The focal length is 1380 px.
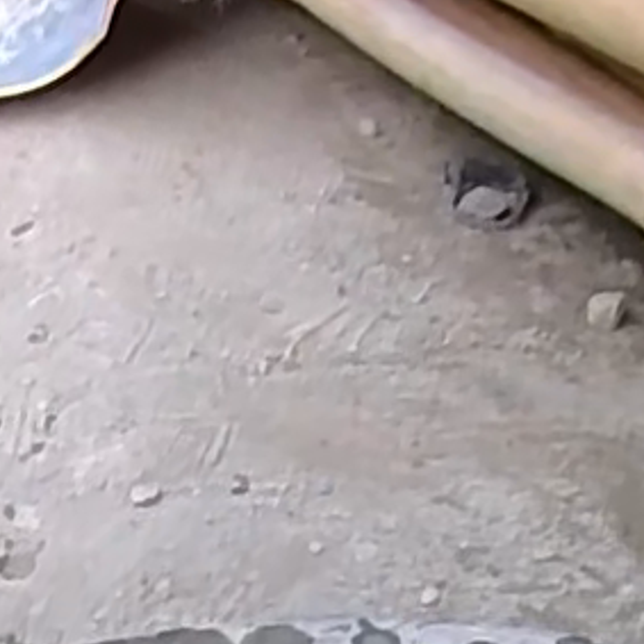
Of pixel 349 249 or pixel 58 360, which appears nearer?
pixel 58 360

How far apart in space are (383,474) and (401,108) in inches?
18.40

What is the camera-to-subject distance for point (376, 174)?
1127mm

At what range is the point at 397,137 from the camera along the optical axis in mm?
1177

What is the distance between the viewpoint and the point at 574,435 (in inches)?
33.12

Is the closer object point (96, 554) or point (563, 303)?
point (96, 554)

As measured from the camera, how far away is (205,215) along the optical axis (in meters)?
1.065

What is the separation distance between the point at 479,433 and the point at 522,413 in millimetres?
34

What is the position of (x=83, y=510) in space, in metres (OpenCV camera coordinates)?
(-0.135, 0.107, 0.802)

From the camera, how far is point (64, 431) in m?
0.864

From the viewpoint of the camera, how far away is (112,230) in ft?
3.444

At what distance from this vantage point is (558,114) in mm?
841

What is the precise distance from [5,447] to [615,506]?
0.368 metres

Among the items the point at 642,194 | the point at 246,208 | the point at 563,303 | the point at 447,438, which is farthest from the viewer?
the point at 246,208

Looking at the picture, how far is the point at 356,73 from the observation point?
1275mm

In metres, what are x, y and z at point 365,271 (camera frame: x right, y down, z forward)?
(0.031, -0.036, 1.001)

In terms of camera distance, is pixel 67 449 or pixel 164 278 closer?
pixel 67 449

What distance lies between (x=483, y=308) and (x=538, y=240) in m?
0.100

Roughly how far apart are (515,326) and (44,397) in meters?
0.315

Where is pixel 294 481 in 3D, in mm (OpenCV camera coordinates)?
(-16, 94, 826)

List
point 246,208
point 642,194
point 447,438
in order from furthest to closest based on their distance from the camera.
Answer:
point 246,208, point 447,438, point 642,194

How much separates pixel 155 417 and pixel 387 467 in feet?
0.499

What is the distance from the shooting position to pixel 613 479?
31.61 inches
